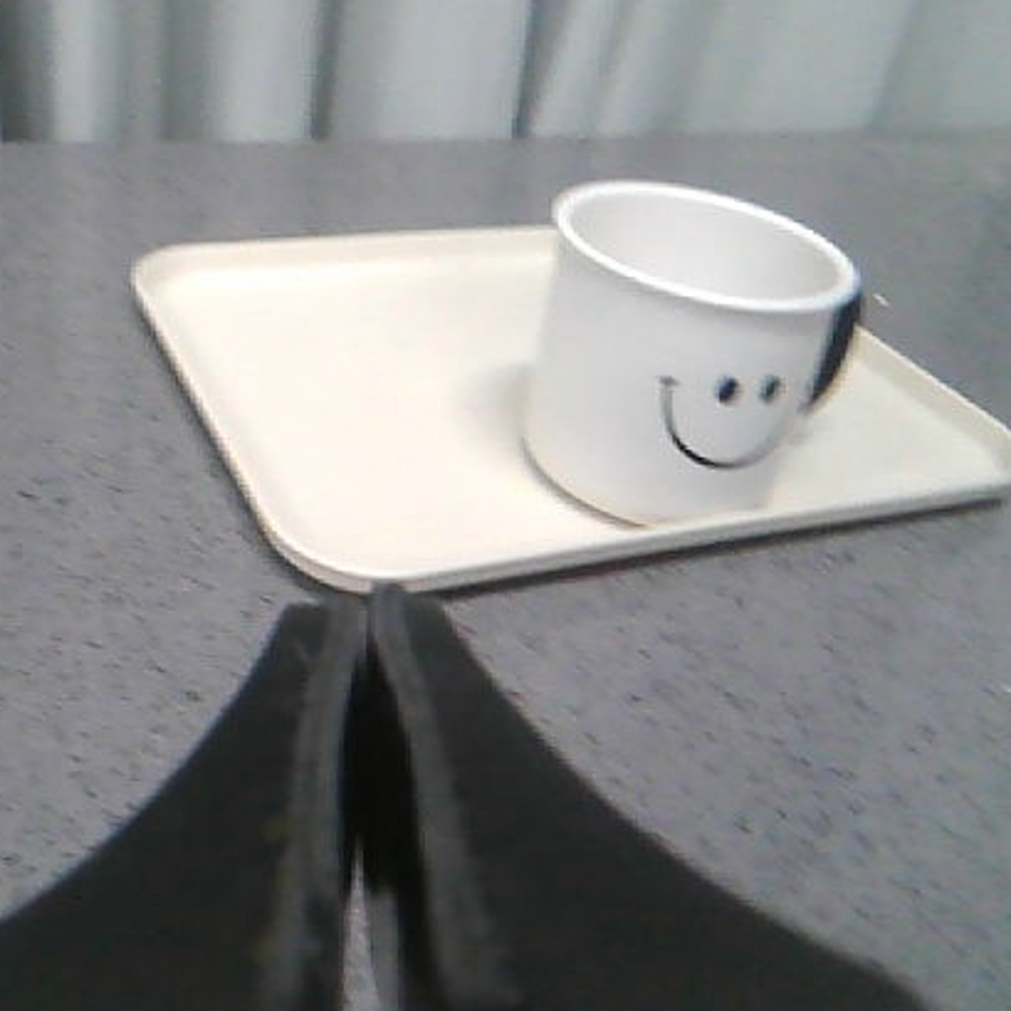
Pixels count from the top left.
Estimate how far from the lens the white mug is. Use a full sentence. -> Relative to the camera, the white mug sits at a depth of 0.350 metres.
check: width of the white mug < 0.05 metres? Return a boolean. -> false
